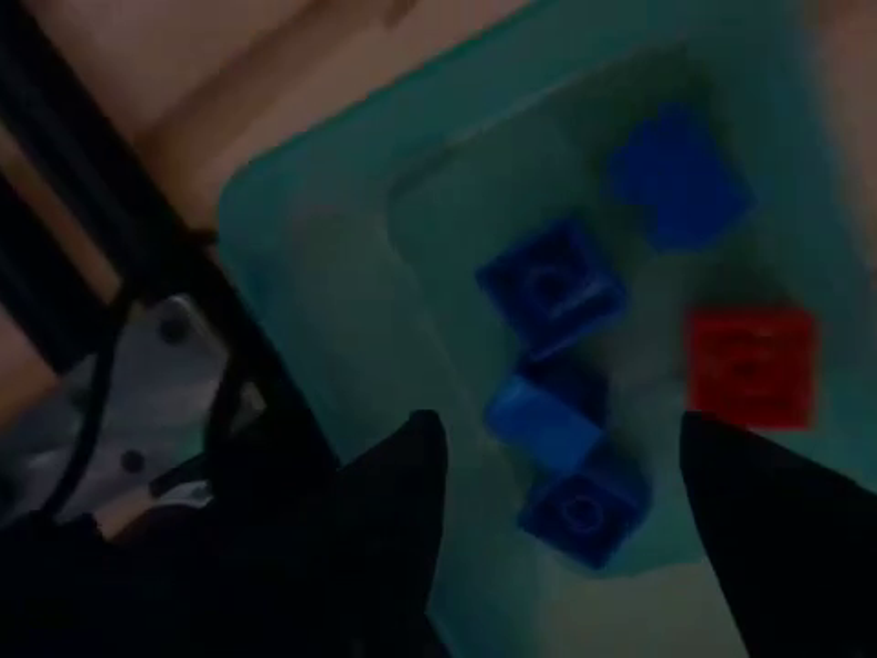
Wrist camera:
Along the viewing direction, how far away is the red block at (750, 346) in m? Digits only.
0.165
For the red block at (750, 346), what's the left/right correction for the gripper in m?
right: 0.055
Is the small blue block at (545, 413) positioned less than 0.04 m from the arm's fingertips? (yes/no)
no
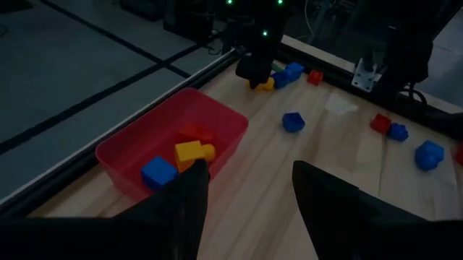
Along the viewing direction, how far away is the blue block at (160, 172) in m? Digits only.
0.309
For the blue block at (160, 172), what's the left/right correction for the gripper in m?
left: 0.107
